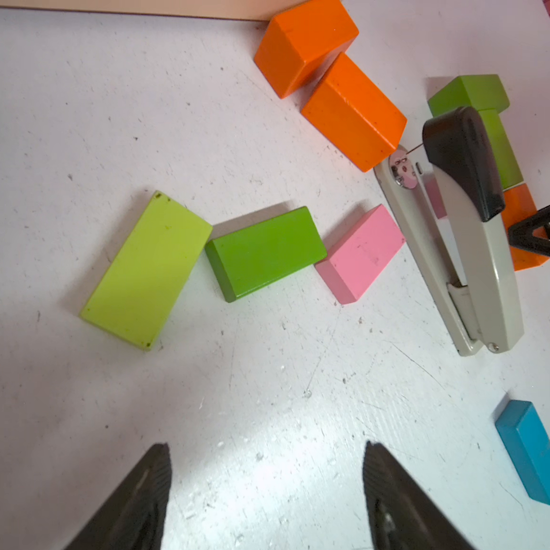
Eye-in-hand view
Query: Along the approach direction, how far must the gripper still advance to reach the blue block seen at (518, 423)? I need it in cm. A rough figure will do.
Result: The blue block seen at (518, 423): 9 centimetres.
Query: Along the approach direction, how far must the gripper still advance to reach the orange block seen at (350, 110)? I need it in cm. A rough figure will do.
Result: The orange block seen at (350, 110): 15 centimetres.
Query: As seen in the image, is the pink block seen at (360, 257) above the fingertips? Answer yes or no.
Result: Yes.
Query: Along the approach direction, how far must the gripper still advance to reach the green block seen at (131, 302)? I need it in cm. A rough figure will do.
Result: The green block seen at (131, 302): 5 centimetres.
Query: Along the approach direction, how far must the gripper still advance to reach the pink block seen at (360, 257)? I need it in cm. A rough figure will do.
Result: The pink block seen at (360, 257): 11 centimetres.
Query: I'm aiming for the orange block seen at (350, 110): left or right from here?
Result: From what I can see, right.
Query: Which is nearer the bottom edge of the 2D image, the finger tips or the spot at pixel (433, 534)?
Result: The spot at pixel (433, 534) is nearer the bottom of the 2D image than the finger tips.
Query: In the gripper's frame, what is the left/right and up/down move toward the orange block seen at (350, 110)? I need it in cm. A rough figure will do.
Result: It's 5 centimetres right and 9 centimetres up in the gripper's frame.
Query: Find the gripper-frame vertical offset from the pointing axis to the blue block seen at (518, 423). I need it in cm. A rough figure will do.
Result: The TCP, moving up or down in the tool frame to center on the blue block seen at (518, 423), needs to go 9 centimetres down.
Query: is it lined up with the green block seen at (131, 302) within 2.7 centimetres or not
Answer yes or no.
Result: No.
